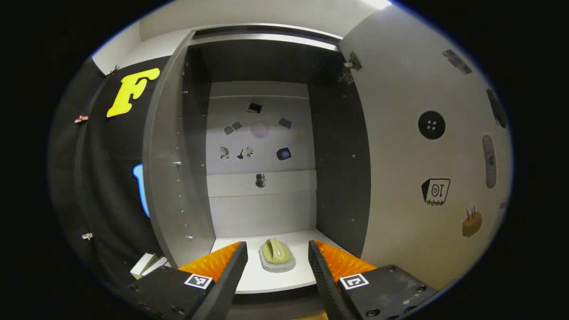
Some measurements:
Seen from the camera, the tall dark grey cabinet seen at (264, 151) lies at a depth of 33 centimetres.
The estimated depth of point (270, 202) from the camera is 32 centimetres.
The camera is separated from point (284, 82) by 35 centimetres.
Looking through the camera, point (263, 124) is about 33 centimetres away.
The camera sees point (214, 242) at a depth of 27 centimetres.
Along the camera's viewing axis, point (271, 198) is 32 centimetres out.
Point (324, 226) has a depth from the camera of 30 centimetres.
